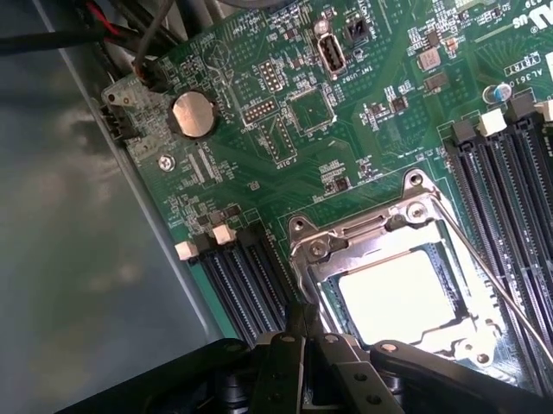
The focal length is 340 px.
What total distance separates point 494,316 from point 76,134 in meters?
0.203

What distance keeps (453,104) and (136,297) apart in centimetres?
15.3

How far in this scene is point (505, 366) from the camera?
0.162 metres

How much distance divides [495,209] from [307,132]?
3.42 inches

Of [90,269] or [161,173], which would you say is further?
[161,173]

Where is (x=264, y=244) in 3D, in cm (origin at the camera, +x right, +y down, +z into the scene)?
(-0.5, 1.6, 16.2)

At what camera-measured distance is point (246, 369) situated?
9.9 cm

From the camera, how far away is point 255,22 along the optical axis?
14.4 centimetres

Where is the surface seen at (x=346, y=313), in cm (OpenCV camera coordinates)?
(3.4, 4.9, 16.3)

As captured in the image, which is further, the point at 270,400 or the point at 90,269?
the point at 90,269

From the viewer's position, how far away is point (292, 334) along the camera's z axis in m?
0.112

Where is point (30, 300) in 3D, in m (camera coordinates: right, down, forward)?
(-0.071, 0.026, 0.098)

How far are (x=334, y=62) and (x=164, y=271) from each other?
0.120 metres

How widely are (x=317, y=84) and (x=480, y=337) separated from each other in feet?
0.454

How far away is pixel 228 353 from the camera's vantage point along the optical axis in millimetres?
99

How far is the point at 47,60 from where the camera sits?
14.1cm

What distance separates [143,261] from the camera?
151 mm

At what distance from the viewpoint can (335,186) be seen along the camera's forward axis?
0.155 metres

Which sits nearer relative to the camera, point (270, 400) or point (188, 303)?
point (270, 400)

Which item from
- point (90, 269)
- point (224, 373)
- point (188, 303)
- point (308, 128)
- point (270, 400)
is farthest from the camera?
point (188, 303)

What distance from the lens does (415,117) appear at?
0.467 ft

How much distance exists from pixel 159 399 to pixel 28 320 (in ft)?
0.158

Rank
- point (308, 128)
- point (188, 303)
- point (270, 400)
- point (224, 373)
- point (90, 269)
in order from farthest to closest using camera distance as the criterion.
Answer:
point (188, 303) → point (308, 128) → point (90, 269) → point (224, 373) → point (270, 400)
